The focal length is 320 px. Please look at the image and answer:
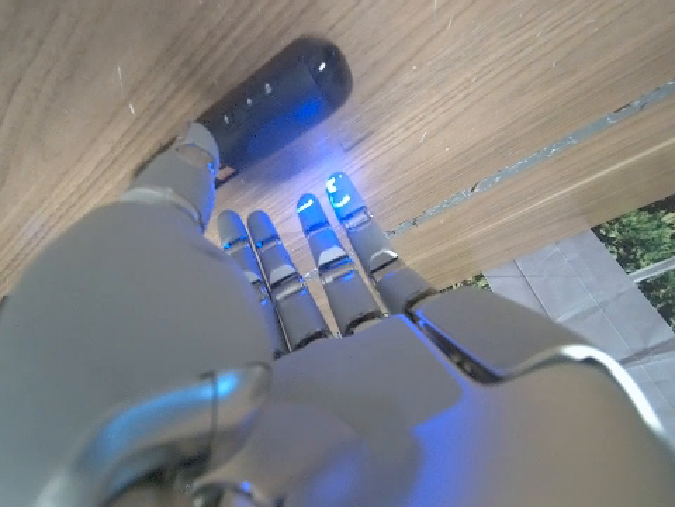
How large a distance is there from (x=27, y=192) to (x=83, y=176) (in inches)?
1.32

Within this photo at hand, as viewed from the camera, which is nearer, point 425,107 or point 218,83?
point 218,83

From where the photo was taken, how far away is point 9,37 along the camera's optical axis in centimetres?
11.3

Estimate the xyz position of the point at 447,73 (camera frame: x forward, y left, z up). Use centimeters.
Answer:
(18.9, -6.2, 9.4)

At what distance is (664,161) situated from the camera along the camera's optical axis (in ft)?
1.175

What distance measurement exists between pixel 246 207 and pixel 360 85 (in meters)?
0.112

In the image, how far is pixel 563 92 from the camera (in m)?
0.229

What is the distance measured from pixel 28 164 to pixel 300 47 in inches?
6.07

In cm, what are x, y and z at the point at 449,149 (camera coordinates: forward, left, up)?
(24.5, -8.1, 7.0)

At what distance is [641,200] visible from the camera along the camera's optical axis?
0.434m

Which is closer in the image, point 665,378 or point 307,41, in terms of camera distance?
point 307,41

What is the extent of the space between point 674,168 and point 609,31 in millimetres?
275

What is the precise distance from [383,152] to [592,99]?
0.503 ft

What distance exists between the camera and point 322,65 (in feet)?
0.496

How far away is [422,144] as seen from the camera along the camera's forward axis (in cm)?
23.2

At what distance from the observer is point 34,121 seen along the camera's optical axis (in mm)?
139

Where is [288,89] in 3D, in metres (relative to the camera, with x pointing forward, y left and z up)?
(0.153, 0.024, 0.073)

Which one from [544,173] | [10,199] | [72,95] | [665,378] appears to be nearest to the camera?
[72,95]

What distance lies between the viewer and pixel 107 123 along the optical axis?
15.0 centimetres

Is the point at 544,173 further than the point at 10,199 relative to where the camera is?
Yes

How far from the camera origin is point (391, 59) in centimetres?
17.1

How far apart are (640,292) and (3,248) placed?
2.142ft

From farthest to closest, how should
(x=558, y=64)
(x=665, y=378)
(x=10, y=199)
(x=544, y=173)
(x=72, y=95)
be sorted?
1. (x=665, y=378)
2. (x=544, y=173)
3. (x=558, y=64)
4. (x=10, y=199)
5. (x=72, y=95)
